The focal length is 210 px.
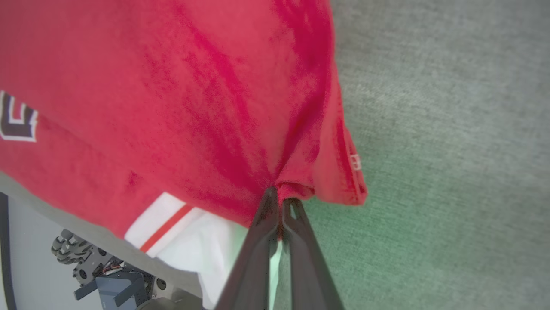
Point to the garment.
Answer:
[172, 108]

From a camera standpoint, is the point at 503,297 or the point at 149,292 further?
the point at 149,292

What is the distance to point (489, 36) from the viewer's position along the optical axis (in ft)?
0.259

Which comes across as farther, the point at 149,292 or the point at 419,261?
the point at 149,292

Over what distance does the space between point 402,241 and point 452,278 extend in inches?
1.10

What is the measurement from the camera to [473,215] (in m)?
0.090

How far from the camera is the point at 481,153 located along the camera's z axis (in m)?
0.086

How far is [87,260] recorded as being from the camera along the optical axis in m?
0.416

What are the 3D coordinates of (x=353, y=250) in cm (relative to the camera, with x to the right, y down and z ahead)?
(4.0, 4.8, 10.7)

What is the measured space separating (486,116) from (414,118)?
27 millimetres

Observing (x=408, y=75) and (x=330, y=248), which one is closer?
(x=408, y=75)

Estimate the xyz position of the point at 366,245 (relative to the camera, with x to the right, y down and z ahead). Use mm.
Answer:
(45, 45, 104)

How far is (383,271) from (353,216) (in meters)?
0.032

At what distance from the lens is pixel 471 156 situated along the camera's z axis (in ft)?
0.285

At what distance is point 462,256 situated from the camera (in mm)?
94

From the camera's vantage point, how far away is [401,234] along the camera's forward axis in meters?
0.100

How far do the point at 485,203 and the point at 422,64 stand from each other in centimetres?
6.5

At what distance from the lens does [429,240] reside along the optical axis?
9.7cm
